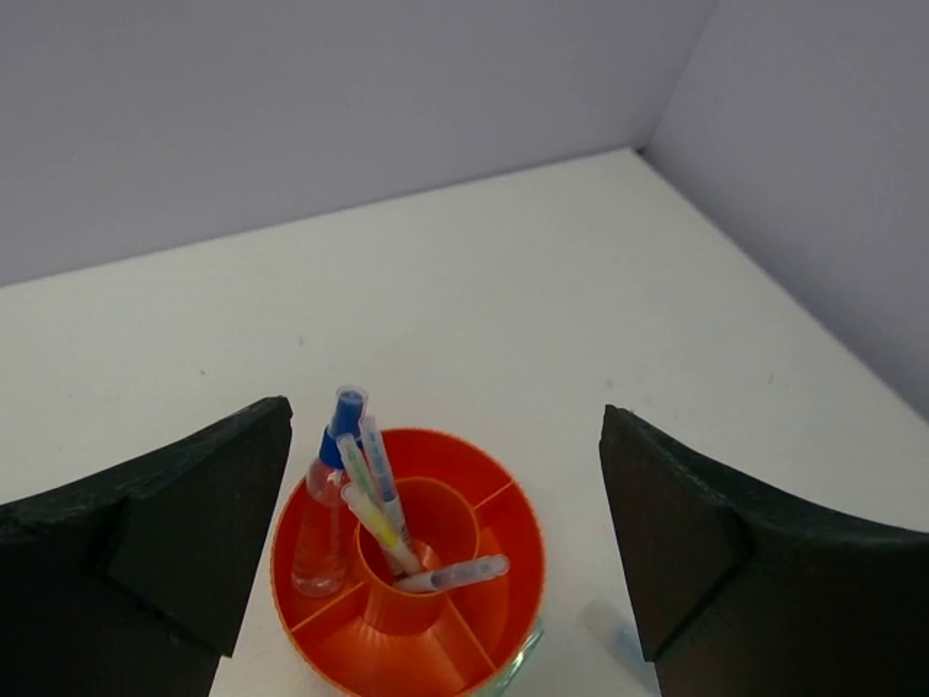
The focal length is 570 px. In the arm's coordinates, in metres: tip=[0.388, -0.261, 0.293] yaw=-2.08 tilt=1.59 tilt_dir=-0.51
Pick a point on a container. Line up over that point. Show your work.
Container: pixel (336, 639)
Going straight down, the gripper lands at: (371, 646)
Gap right in the picture ~ -0.021 m
Gap up in the picture ~ 0.001 m
Picture right, in the arm's axes = (cos(yaw), sin(yaw)) = (cos(-2.08), sin(-2.08)) = (-0.487, -0.873)
Picture up, in the arm's axes = (-sin(yaw), cos(yaw)) = (0.873, -0.487)
Move = gap right * picture right + gap up * picture up = -0.021 * (-0.487, -0.873) + 0.001 * (0.873, -0.487) = (0.011, 0.018) m
Goal = tip + move = (0.388, -0.261) + (0.011, 0.018) = (0.399, -0.243) m
Length of the move = sqrt(0.011**2 + 0.018**2) = 0.021 m
Lined up before moving (within 0.02 m)? 0.021 >= 0.02, so no
